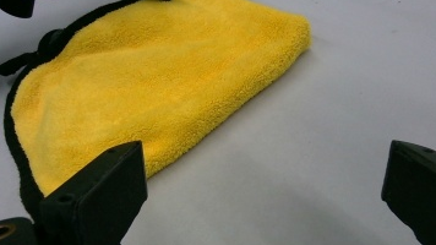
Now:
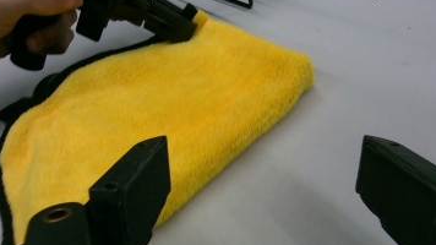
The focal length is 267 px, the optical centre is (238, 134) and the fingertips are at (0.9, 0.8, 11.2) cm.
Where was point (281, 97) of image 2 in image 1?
[281, 53]
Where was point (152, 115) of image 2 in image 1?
[160, 70]
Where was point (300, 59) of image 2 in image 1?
[299, 20]
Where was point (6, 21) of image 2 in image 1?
out of view
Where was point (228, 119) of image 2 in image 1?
[233, 72]
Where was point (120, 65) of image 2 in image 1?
[125, 25]
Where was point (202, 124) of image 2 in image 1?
[208, 78]
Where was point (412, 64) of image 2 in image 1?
[401, 32]
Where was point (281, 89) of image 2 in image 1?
[282, 46]
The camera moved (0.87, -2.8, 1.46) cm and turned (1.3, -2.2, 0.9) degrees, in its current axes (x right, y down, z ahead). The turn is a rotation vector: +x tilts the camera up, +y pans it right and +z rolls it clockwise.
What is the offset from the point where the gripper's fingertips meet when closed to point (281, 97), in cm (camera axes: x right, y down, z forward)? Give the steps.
Same point in image 1: (281, 53)
Lens distortion: small
Corrected for the turn = (281, 53) rotated by (-1.3, 2.2, -0.9) degrees = (290, 58)
Disparity in y = 58 - 97 = -39 px
Pixels from centre = 58 - 134 = -76 px
Depth = (focal length × move down - pixels from centre × move ahead) / disparity = (267 × (-2.8) - (-76) × 1.46) / (-39) = (-747.6 - (-110.96)) / (-39) = -636.64 / (-39) = 16.3 cm
Right of the camera = (x - centre x) × depth / focal length = (281 - 238) × 16.3 / 267 = 2.6 cm
Down from the camera = (y - centre y) × depth / focal length = (97 - 134) × 16.3 / 267 = -2.3 cm
Offset = (right, down, depth) - fingertips = (2.6, -2.3, 16.3) - (0.9, 0.8, 11.2) = (1.7, -3.1, 5.1) cm
Would the fingertips close on that exact spot? no
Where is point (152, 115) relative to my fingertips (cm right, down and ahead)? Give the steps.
Same point in image 1: (160, 70)
Lens distortion: small
Corrected for the turn = (160, 70) rotated by (-1.3, 2.2, -0.9) degrees = (170, 78)
Disparity in y = 78 - 115 = -37 px
Pixels from centre = 78 - 134 = -56 px
Depth = (focal length × move down - pixels from centre × move ahead) / disparity = (267 × (-2.8) - (-56) × 1.46) / (-37) = (-747.6 - (-81.76)) / (-37) = -665.84 / (-37) = 18.0 cm
Right of the camera = (x - centre x) × depth / focal length = (152 - 238) × 18.0 / 267 = -5.8 cm
Down from the camera = (y - centre y) × depth / focal length = (115 - 134) × 18.0 / 267 = -1.3 cm
Offset = (right, down, depth) - fingertips = (-5.8, -1.3, 18.0) - (0.9, 0.8, 11.2) = (-6.7, -2.1, 6.8) cm
Would the fingertips close on that exact spot? no
